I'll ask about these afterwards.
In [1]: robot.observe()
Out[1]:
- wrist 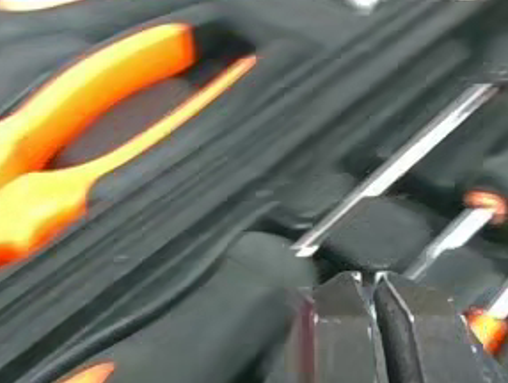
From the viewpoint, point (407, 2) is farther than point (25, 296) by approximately 7.8cm.
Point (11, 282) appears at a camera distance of 14.1cm.
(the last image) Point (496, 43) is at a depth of 21.7cm.
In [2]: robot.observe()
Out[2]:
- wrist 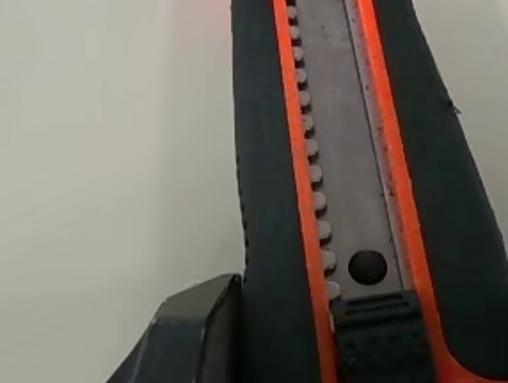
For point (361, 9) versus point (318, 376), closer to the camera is point (318, 376).
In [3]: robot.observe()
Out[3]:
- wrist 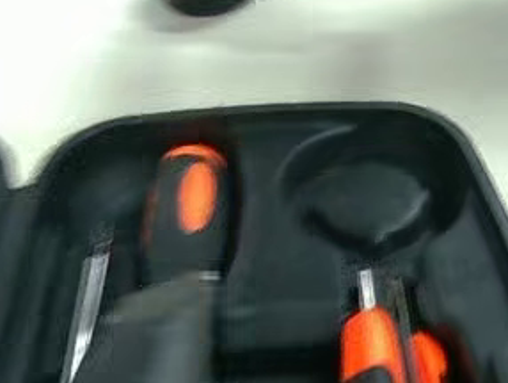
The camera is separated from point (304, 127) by 24.2cm.
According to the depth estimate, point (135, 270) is 21.5cm from the camera.
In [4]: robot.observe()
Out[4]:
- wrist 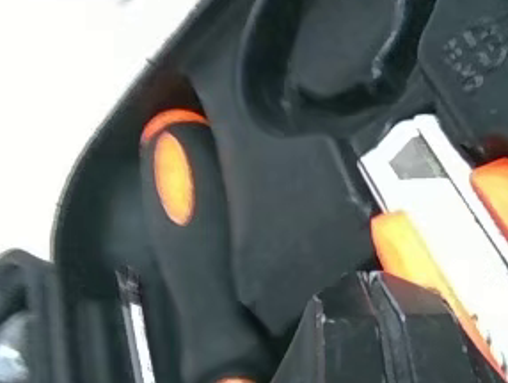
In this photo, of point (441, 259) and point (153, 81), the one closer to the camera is point (441, 259).
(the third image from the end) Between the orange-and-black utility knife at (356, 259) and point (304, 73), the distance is 3.1cm.
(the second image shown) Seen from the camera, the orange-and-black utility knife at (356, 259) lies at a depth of 9.1cm.
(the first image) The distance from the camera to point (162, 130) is 17.5cm.
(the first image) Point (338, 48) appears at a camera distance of 20.0cm.
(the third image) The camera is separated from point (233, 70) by 31.7cm.
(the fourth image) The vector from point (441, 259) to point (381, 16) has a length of 5.9cm.
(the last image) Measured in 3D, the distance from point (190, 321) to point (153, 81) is 7.2cm.
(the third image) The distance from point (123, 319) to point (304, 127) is 16.8cm.
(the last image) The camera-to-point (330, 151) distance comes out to 13.9cm.
